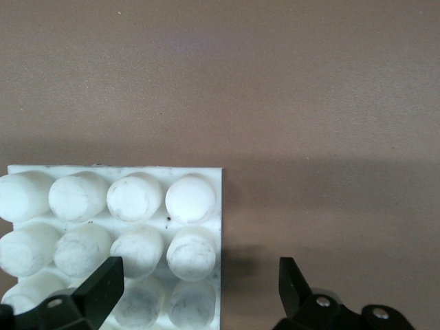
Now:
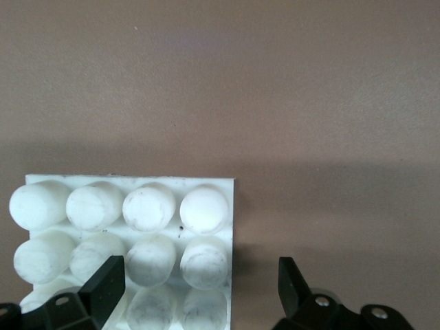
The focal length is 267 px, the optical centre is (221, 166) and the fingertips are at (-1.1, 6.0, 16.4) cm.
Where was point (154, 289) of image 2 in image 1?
[140, 280]
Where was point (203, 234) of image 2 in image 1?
[190, 224]
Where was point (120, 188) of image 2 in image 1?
[105, 178]
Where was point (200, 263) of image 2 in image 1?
[186, 254]
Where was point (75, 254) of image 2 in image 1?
[58, 245]
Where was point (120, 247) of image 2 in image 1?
[106, 239]
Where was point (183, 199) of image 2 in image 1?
[169, 188]
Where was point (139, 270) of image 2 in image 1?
[124, 261]
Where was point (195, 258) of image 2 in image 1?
[181, 248]
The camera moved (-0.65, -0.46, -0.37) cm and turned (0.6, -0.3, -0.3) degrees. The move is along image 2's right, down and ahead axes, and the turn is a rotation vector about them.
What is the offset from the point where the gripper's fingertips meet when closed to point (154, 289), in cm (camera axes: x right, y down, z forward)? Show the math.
Same point in image 1: (140, 280)
Lens distortion: small
Without the rotation = (140, 280) rotated by (-0.6, 0.3, 0.3) degrees = (141, 283)
Parallax in x = 141 - 154 = -13 px
Pixels from centre = 141 - 221 = -80 px
Depth = (focal length * move right - pixels from centre * move ahead) / parallax = (267 * (-0.65) - (-80) * (-0.37)) / (-13) = (-173.55 - 29.6) / (-13) = -203.15 / (-13) = 15.6 cm
Right of the camera = (x - centre x) * depth / focal length = (154 - 221) * 15.6 / 267 = -3.9 cm
Down from the camera = (y - centre y) * depth / focal length = (289 - 166) * 15.6 / 267 = 7.2 cm
From the fingertips = (right, down, depth) - fingertips = (-3.9, 7.2, 15.6) - (-1.1, 6.0, 16.4) = (-2.8, 1.2, -0.8) cm
Between the fingers? maybe
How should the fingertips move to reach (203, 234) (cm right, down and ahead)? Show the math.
Same point in image 1: (190, 224)
Lens distortion: small
Without the rotation = (190, 224) rotated by (-0.6, 0.3, 0.3) degrees = (191, 227)
Parallax in x = 191 - 203 = -12 px
Pixels from centre = 191 - 221 = -30 px
Depth = (focal length * move right - pixels from centre * move ahead) / parallax = (267 * (-0.65) - (-30) * (-0.37)) / (-12) = (-173.55 - 11.1) / (-12) = -184.65 / (-12) = 15.4 cm
Right of the camera = (x - centre x) * depth / focal length = (203 - 221) * 15.4 / 267 = -1.0 cm
Down from the camera = (y - centre y) * depth / focal length = (234 - 166) * 15.4 / 267 = 3.9 cm
From the fingertips = (right, down, depth) - fingertips = (-1.0, 3.9, 15.4) - (-1.1, 6.0, 16.4) = (0.1, -2.1, -1.0) cm
Between the fingers? no
